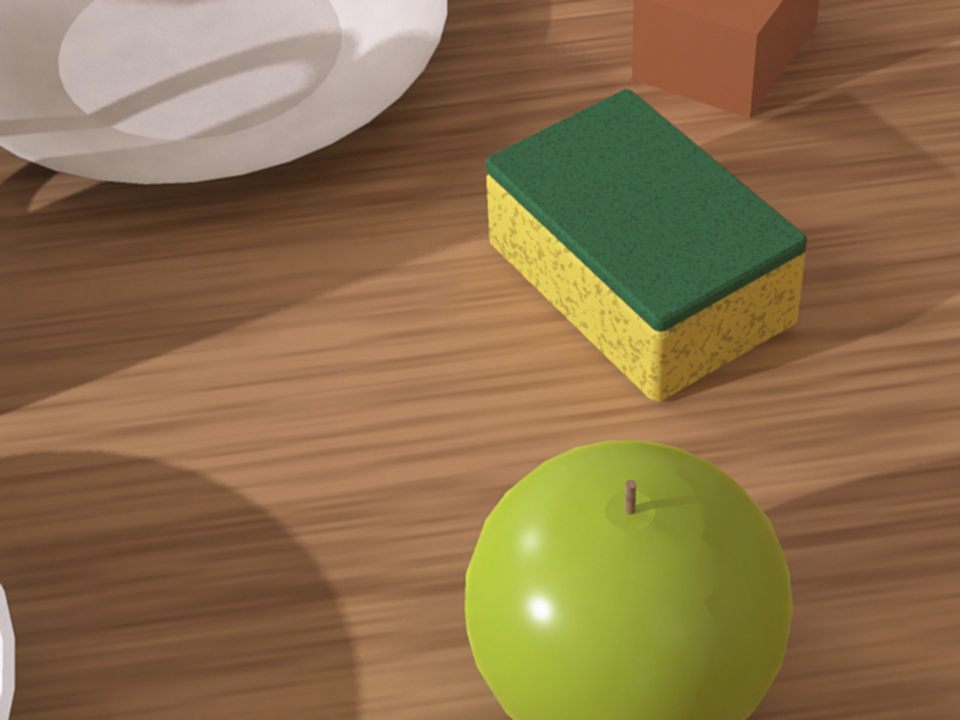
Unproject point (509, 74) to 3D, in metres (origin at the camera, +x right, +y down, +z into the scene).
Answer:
(0.011, -0.102, 0.680)

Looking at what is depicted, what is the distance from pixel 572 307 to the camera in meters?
0.590

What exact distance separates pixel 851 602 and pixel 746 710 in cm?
7.4

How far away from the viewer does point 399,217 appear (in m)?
0.633

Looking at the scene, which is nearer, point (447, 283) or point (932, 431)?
point (932, 431)

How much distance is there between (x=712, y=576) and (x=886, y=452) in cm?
13.1

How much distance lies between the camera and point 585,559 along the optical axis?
44.7 cm

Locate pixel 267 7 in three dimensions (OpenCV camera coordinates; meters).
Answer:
(-0.079, -0.130, 0.705)

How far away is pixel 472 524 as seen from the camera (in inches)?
21.53

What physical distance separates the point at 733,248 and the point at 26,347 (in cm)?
22.3

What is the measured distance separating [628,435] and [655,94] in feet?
0.512

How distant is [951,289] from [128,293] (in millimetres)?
262

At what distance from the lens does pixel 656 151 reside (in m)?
0.594

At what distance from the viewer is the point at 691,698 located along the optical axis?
0.447m

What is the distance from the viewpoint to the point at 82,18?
705 mm

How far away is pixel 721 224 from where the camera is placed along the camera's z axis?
571 mm

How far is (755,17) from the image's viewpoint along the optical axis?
638mm

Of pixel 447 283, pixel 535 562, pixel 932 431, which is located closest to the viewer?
pixel 535 562

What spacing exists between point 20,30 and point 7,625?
11.39 inches

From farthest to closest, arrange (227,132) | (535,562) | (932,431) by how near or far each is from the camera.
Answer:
(227,132) → (932,431) → (535,562)

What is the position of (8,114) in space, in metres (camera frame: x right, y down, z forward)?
(-0.161, -0.084, 0.653)

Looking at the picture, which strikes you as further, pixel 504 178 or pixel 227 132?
pixel 227 132

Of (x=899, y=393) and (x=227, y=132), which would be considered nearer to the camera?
(x=899, y=393)
